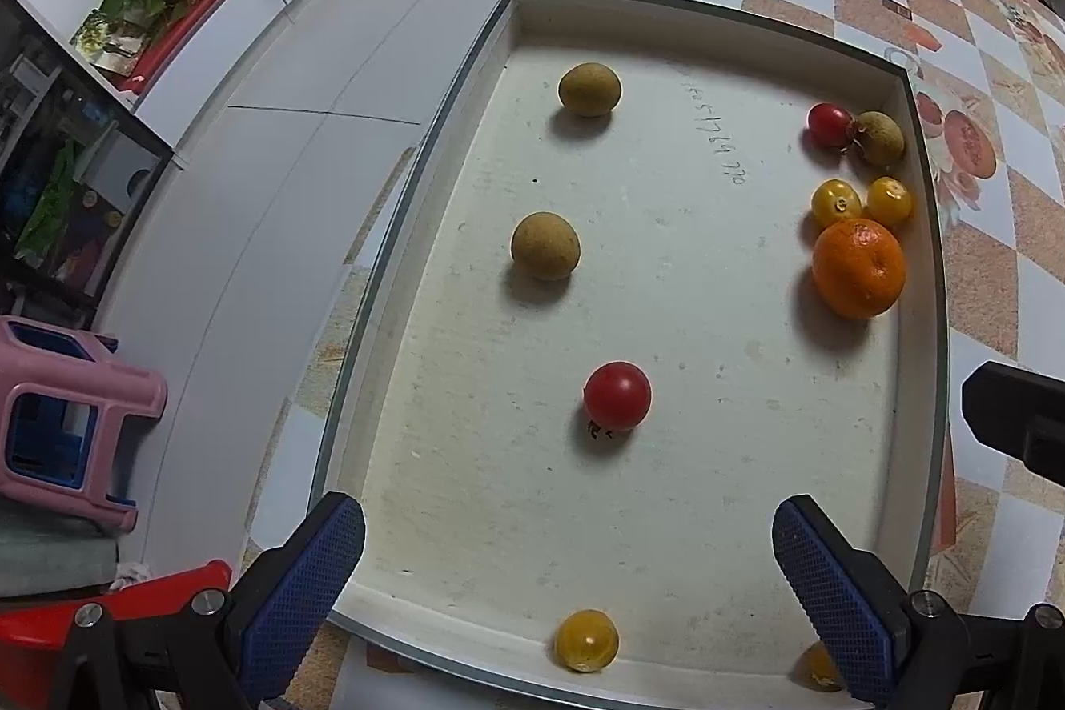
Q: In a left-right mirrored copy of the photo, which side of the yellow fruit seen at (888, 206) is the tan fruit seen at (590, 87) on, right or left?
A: Right.
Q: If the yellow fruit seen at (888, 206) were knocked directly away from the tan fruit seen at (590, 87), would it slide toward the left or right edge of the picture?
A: Right.
